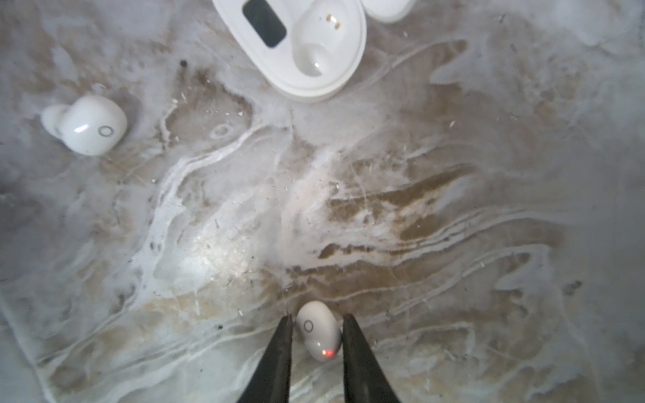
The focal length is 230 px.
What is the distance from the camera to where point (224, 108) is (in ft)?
0.31

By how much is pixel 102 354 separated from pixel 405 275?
0.461 feet

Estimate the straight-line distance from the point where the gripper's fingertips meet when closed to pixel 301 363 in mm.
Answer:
25

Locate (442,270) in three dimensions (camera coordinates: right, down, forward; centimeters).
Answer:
(5.8, 3.1, 10.5)

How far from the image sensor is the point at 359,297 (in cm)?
10.4

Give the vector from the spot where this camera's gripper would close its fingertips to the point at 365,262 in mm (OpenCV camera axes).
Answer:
(23, -23, 8)

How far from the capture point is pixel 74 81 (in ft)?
0.29

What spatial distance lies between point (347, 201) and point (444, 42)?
0.246 ft

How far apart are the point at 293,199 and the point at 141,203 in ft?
0.21

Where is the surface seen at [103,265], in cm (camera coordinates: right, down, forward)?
(-9.2, 2.7, 9.7)

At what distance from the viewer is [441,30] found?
0.10 meters

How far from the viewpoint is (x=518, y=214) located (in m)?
0.10

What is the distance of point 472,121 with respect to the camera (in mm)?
99

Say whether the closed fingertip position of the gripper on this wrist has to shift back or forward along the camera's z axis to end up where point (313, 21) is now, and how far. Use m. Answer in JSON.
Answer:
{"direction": "back", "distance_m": 0.018}

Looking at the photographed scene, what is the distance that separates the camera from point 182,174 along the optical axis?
9.5 centimetres

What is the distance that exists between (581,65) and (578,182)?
0.158 ft

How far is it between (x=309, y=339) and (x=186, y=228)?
70 millimetres

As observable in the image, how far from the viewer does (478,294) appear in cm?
10.7

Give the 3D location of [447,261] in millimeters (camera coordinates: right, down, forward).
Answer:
(60, 27, 104)

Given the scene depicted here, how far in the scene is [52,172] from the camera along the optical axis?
0.305 ft

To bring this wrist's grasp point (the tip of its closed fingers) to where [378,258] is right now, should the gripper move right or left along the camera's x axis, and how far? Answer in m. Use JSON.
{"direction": "right", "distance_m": 0.029}

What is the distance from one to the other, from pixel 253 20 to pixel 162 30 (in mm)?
44
